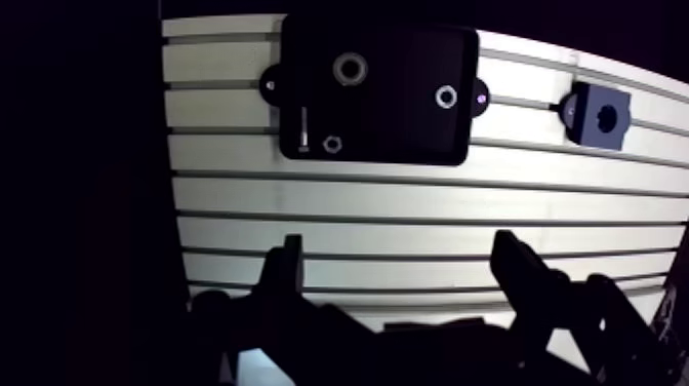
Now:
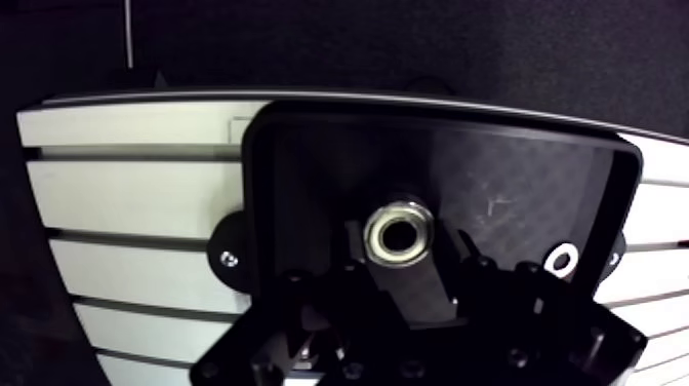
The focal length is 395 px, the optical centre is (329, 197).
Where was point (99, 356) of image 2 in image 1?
[175, 179]
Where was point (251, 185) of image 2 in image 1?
[284, 41]
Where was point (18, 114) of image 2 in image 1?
[162, 21]
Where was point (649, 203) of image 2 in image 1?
[509, 72]
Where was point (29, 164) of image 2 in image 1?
[163, 47]
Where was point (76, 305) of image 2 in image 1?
[169, 136]
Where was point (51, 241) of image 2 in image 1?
[166, 92]
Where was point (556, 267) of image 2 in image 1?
[443, 100]
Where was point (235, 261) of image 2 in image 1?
[274, 85]
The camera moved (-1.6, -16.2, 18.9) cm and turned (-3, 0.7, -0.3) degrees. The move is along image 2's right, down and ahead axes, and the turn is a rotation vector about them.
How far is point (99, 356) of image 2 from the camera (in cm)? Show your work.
Match in image 1: (175, 179)
Lens distortion: too large to triangulate
Estimated depth ≈ 23.7 cm
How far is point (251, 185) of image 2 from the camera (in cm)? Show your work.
Match in image 1: (284, 41)
Lens distortion: too large to triangulate
Estimated depth ≈ 15.6 cm
